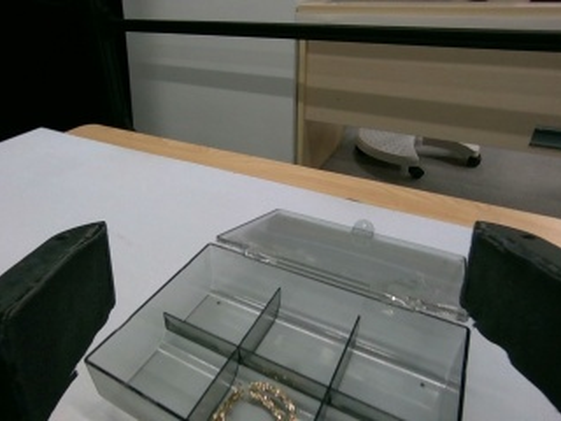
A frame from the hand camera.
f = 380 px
1. Tell me which of point column 346, row 149 and point column 411, row 318 sits nearer to the lens. Return JSON.
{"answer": "point column 411, row 318"}
2. Tell me which of point column 281, row 130 and point column 270, row 176 sits nearer to the lens. Return JSON.
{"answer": "point column 270, row 176"}
3. Tell me which of point column 449, row 309 and point column 85, row 151 sits nearer to the lens. Return JSON.
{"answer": "point column 449, row 309"}
